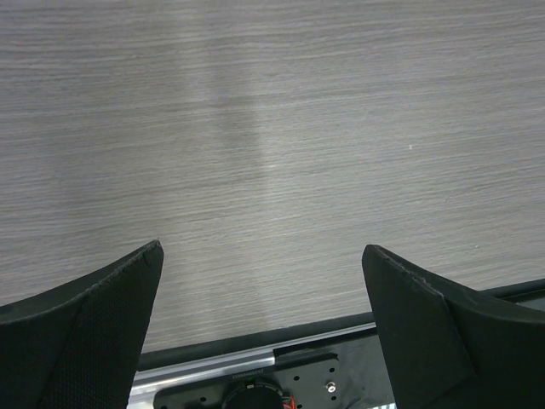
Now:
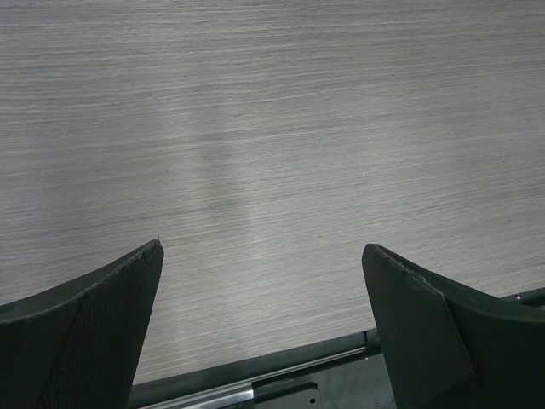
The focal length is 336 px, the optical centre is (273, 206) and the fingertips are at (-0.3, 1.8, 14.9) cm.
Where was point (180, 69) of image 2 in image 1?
[206, 15]
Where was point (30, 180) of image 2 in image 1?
[41, 146]
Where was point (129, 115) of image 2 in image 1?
[147, 72]
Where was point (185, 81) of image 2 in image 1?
[212, 31]
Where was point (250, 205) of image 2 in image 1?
[282, 179]
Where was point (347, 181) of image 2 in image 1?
[390, 154]
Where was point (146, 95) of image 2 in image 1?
[167, 48]
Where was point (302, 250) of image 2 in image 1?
[334, 228]
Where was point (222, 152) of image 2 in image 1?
[253, 118]
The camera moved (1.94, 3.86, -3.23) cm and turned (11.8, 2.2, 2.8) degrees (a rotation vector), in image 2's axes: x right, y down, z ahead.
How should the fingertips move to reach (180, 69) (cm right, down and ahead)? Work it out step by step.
Same point in image 1: (206, 15)
Lens distortion: small
Without the rotation = (206, 15) rotated by (-11.8, -2.2, -2.8) degrees = (192, 100)
Disparity in y = 100 - 69 = 31 px
Pixels from centre = 100 - 206 = -106 px
Depth = (focal length * move down - pixels from centre * move ahead) / disparity = (336 * 3.86 - (-106) * (-3.23)) / 31 = (1296.96 - 342.38) / 31 = 954.58 / 31 = 30.8 cm
Right of the camera ≈ -8.7 cm
Down from the camera ≈ -12.7 cm
Offset = (right, down, depth) - fingertips = (-8.7, -12.7, 30.8) - (-0.3, 1.8, 14.9) = (-8.4, -14.5, 15.9) cm
Would the fingertips close on that exact spot? no
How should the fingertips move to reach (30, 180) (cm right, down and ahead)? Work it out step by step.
Same point in image 1: (41, 146)
Lens distortion: small
Without the rotation = (41, 146) rotated by (-11.8, -2.2, -2.8) degrees = (23, 227)
Disparity in y = 227 - 180 = 47 px
Pixels from centre = 227 - 206 = 21 px
Depth = (focal length * move down - pixels from centre * move ahead) / disparity = (336 * 3.86 - 21 * (-3.23)) / 47 = (1296.96 - (-67.83)) / 47 = 1364.79 / 47 = 29.0 cm
Right of the camera ≈ -21.3 cm
Down from the camera ≈ -2.3 cm
Offset = (right, down, depth) - fingertips = (-21.3, -2.3, 29.0) - (-0.3, 1.8, 14.9) = (-21.0, -4.1, 14.1) cm
Would the fingertips close on that exact spot? no
